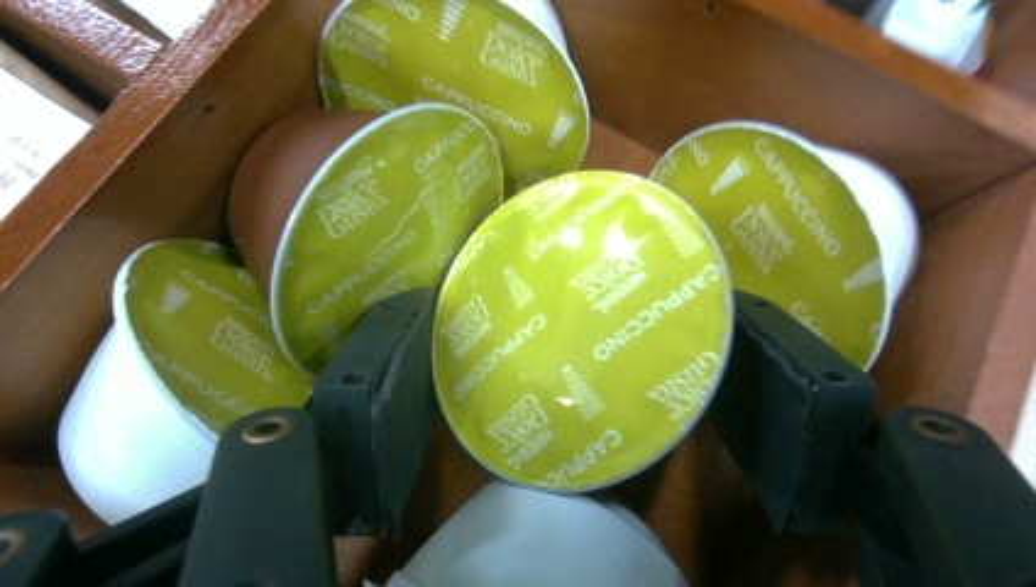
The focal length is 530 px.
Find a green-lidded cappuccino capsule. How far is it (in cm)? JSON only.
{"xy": [582, 328], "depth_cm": 7.3}
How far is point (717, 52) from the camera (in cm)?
9.9
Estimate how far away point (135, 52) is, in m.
0.08
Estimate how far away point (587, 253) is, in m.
0.07
